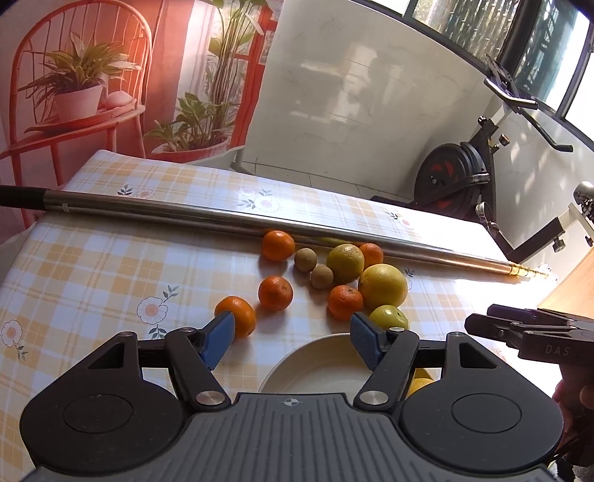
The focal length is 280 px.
Using the camera axes x right, y forward, z up, what are the x, y, z coordinates of the long metal tube in meters?
(-0.202, 0.295, 0.052)
In the camera's frame, with x right, y forward, z up, what is the (x, y, z) position of the small brown kiwi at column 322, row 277 in meters?
(0.035, 0.311, -0.030)
